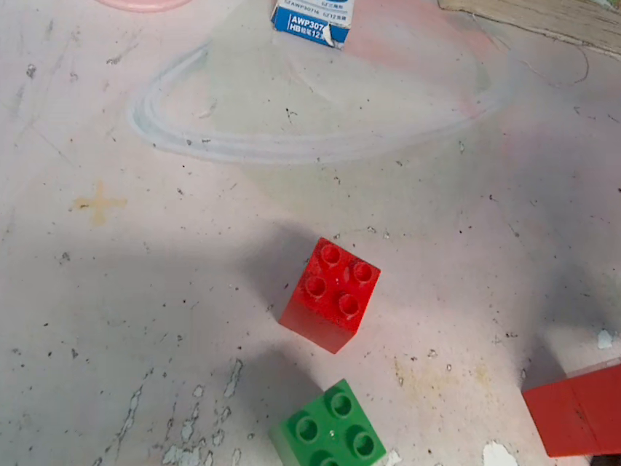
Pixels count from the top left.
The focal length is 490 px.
(1) If you spun the picture half a turn, which of the red square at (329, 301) or the green square brick at (329, 447) would sit lower in the frame?
Solution: the red square
(2) A curtain is raised over the photo from its bottom edge. Which of the red square or the green square brick at (329, 447) gets covered first?
Solution: the green square brick
